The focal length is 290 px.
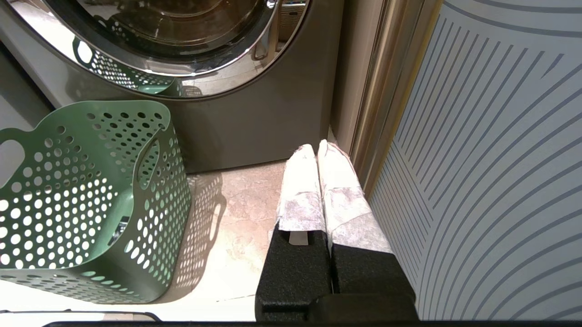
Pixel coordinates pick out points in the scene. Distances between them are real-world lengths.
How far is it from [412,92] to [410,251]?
210 millimetres

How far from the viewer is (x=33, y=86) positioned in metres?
0.66

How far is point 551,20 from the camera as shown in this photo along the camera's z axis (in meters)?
0.18

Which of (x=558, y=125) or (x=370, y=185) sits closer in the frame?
(x=558, y=125)

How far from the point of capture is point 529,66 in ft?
0.64

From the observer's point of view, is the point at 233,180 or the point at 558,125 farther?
the point at 233,180

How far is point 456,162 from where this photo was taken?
279 mm

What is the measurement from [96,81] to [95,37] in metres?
0.11

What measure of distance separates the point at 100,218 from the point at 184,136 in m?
0.31

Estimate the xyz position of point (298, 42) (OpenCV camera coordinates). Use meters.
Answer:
(0.008, -0.263, 0.629)

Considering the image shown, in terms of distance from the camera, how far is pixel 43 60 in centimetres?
57.8

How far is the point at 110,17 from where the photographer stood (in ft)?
1.78

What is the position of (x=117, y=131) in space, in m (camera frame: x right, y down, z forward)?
(-0.430, -0.082, 0.708)

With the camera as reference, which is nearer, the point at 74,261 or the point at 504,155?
the point at 504,155

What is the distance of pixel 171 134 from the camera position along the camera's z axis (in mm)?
619

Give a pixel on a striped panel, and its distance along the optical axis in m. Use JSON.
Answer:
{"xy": [491, 159], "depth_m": 0.237}

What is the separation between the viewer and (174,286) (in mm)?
694

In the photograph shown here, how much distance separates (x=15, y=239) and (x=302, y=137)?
2.202ft
